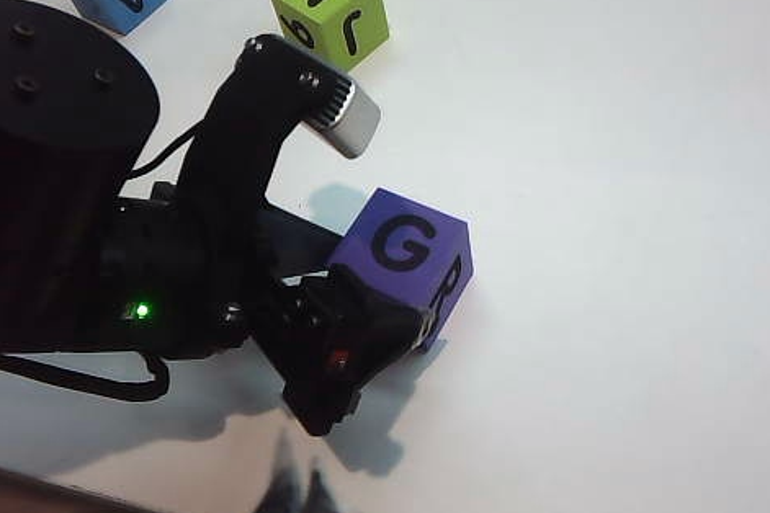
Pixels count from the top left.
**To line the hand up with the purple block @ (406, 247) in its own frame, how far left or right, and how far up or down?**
right by 0.021 m / down by 0.123 m

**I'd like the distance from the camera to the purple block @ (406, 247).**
approximately 0.351 m

